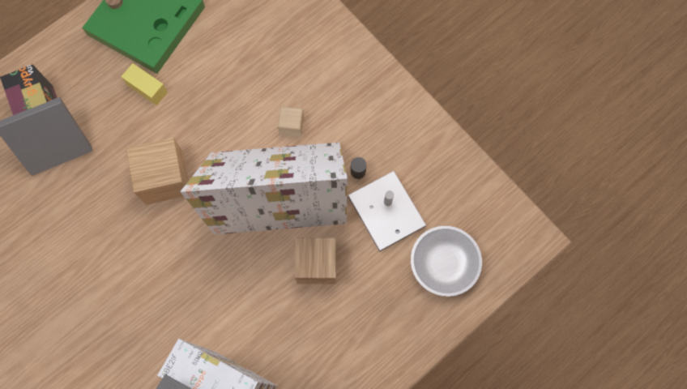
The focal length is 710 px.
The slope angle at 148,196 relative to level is 90°.
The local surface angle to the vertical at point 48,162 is 26°.
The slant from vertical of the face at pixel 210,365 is 90°.
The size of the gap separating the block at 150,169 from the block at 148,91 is 7 cm.
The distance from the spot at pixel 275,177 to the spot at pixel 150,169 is 19 cm.
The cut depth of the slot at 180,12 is 1 cm.
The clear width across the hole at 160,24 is 2 cm.
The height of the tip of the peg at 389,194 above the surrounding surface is 3 cm.
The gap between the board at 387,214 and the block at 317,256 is 4 cm.
